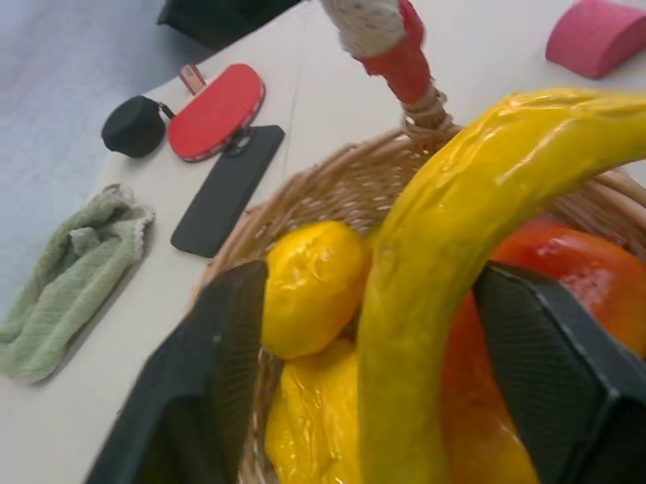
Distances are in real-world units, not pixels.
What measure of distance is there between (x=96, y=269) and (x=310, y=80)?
319 millimetres

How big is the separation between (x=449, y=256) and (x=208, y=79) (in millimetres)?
593

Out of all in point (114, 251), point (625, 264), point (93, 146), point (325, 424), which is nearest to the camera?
point (625, 264)

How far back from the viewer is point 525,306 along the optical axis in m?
0.07

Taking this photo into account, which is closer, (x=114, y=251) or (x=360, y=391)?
(x=360, y=391)

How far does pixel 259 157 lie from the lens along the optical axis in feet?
1.33

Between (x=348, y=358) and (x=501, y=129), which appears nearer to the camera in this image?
(x=501, y=129)

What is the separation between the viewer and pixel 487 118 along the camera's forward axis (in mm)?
92

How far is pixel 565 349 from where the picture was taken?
2.49 inches

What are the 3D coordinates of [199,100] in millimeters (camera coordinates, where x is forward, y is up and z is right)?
(544, 198, -169)

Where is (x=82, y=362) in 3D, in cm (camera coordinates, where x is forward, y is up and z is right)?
(38.3, -11.6, -23.4)

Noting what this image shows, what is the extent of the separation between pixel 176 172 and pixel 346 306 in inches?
14.82

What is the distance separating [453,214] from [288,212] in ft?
0.43

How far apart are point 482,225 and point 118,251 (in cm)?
43.0

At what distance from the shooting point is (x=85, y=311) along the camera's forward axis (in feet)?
1.34

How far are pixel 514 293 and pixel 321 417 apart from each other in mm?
129

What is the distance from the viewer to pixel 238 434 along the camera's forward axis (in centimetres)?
7.3

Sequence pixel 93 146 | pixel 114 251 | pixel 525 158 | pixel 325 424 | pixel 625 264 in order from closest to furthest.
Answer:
pixel 525 158 < pixel 625 264 < pixel 325 424 < pixel 114 251 < pixel 93 146

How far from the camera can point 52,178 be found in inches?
21.33

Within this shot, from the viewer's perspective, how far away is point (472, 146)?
0.09 m

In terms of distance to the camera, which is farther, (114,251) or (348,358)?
(114,251)

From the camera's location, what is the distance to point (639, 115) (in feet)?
0.27

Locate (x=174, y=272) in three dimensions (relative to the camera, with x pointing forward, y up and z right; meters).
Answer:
(0.389, -0.029, -0.145)
